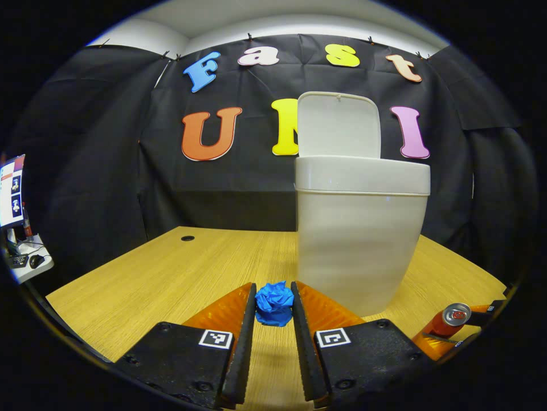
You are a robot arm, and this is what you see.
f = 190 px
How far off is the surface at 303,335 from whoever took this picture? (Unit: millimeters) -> Its depth is about 66 mm.
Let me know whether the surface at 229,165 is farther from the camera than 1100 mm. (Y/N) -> N
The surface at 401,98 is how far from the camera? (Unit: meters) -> Maybe 0.558 m.
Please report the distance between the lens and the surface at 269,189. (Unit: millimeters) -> Somewhere near 724 mm.
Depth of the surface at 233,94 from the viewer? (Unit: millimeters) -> Estimated at 687 mm.
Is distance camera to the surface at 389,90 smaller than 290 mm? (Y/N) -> N
